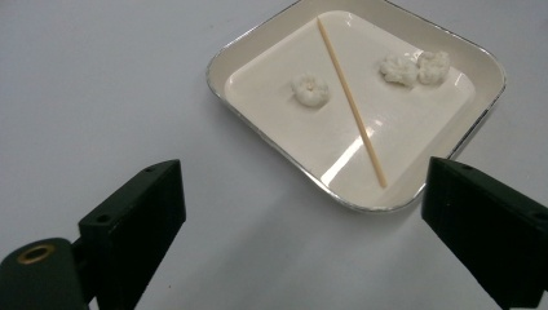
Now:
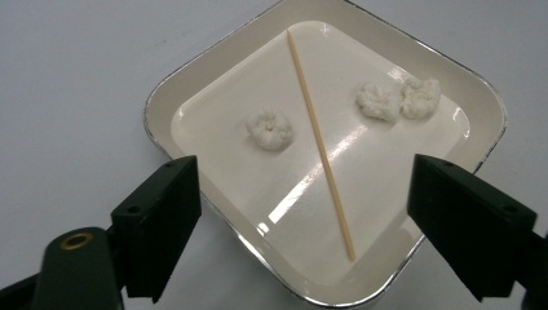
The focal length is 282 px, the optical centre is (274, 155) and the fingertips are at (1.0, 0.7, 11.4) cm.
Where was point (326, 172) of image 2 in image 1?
[358, 123]
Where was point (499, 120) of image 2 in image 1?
[499, 81]
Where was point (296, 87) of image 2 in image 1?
[328, 60]
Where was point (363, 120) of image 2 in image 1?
[386, 85]
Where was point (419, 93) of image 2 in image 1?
[432, 62]
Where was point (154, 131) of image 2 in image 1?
[217, 88]
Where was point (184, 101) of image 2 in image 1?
[234, 71]
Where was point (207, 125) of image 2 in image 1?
[255, 89]
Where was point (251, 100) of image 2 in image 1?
[291, 70]
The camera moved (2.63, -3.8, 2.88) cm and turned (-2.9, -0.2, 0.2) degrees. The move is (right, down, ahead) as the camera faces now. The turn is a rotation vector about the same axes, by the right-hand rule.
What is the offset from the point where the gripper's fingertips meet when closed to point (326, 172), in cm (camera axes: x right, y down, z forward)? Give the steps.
Match in image 1: (358, 123)
Lens distortion: small
Corrected for the turn = (358, 123) rotated by (2.9, 0.2, -0.2) degrees = (360, 108)
Disparity in y = 108 − 172 = -64 px
Pixels from centre = 108 − 155 = -47 px
Depth = (focal length × move down − pixels from centre × move ahead) ÷ disparity = (282 × (-3.8) − (-47) × 2.88) ÷ (-64) = (-1071.6 − (-135.36)) ÷ (-64) = -936.24 ÷ (-64) = 14.6 cm
Right of the camera = (x − centre x) × depth ÷ focal length = (326 − 274) × 14.6 ÷ 282 = 2.7 cm
Down from the camera = (y − centre y) × depth ÷ focal length = (172 − 155) × 14.6 ÷ 282 = 0.9 cm
From the fingertips = (right, down, depth) − fingertips = (2.7, 0.9, 14.6) − (1.0, 0.7, 11.4) = (1.7, 0.2, 3.2) cm
Between the fingers? no
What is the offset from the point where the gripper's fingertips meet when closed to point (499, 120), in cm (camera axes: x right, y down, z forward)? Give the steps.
Match in image 1: (499, 81)
Lens distortion: small
Corrected for the turn = (499, 81) rotated by (2.9, 0.2, -0.2) degrees = (504, 64)
Disparity in y = 64 − 120 = -56 px
Pixels from centre = 64 − 155 = -91 px
Depth = (focal length × move down − pixels from centre × move ahead) ÷ disparity = (282 × (-3.8) − (-91) × 2.88) ÷ (-56) = (-1071.6 − (-262.08)) ÷ (-56) = -809.52 ÷ (-56) = 14.5 cm
Right of the camera ≈ 11.8 cm
Down from the camera ≈ -1.8 cm
From the fingertips = (right, down, depth) − fingertips = (11.8, -1.8, 14.5) − (1.0, 0.7, 11.4) = (10.8, -2.5, 3.1) cm
Between the fingers? no
